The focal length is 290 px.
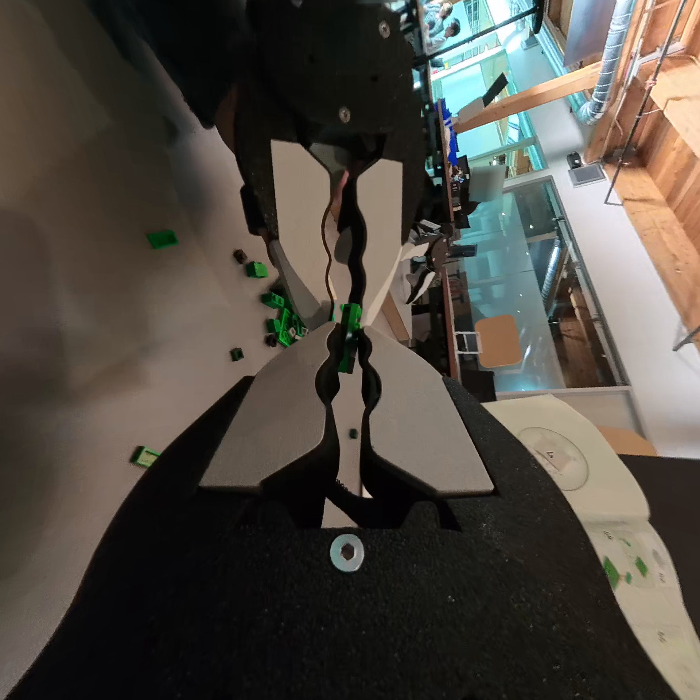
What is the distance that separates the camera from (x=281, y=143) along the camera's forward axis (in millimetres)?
126

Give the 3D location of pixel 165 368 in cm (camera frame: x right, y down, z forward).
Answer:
(-10.1, 1.0, 16.0)

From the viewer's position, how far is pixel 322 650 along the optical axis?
0.130 feet

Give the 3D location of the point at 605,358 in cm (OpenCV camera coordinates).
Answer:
(303.6, 10.6, 348.7)

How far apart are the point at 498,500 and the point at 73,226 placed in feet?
0.610

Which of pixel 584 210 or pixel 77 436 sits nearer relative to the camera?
pixel 77 436

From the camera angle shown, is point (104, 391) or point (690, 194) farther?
point (690, 194)

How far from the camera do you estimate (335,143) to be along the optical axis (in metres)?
0.145

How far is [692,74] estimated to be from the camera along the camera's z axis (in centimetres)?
312.7

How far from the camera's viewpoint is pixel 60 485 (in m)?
0.115

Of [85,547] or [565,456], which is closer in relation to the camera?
[85,547]

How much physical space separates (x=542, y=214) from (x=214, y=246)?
5871 millimetres

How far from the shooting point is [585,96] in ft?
13.618

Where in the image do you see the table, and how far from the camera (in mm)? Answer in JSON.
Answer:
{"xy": [94, 189], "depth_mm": 137}

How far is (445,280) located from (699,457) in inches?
121.87

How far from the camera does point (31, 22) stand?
0.122 metres

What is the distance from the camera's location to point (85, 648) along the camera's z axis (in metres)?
0.042

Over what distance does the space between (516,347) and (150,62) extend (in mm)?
1986
